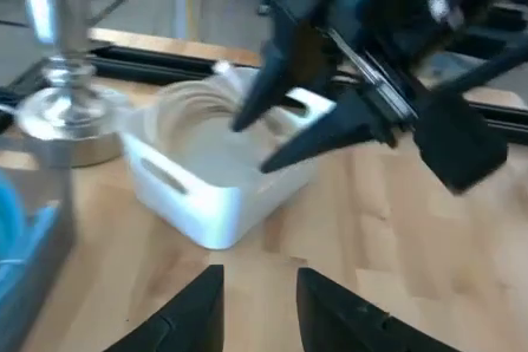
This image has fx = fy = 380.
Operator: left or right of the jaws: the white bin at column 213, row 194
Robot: left
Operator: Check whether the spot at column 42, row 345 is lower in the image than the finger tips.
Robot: yes
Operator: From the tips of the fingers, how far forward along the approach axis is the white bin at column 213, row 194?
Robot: 7.5 inches
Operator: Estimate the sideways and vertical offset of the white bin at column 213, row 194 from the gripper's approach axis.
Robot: 0.8 inches to the left, 1.2 inches down
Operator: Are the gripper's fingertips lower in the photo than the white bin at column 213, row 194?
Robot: yes
